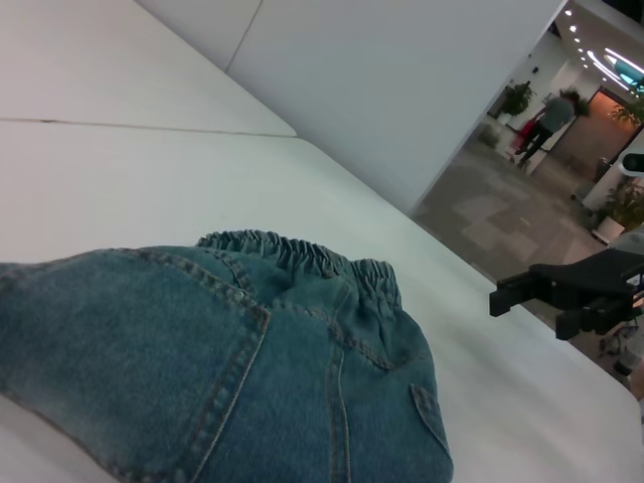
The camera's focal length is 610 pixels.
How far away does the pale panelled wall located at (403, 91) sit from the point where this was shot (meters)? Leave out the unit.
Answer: 0.886
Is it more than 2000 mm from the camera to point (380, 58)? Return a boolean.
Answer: false
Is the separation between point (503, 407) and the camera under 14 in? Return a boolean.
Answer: false
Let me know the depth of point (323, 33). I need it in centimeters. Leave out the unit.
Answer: 92.1
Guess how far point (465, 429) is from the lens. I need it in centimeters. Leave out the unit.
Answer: 47.4
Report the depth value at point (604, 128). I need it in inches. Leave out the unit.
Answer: 227.7
